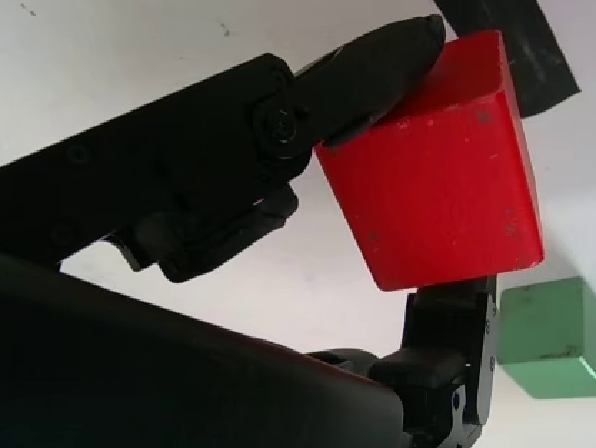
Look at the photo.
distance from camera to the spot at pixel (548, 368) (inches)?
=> about 10.6 inches
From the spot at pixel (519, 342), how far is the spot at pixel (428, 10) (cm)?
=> about 17.6 centimetres
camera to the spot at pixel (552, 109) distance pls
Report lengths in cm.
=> about 20.3 centimetres
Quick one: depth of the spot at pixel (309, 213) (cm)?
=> about 29.5 centimetres
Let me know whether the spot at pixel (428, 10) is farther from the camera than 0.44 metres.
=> no
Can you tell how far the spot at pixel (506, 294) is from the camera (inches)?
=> about 11.9 inches
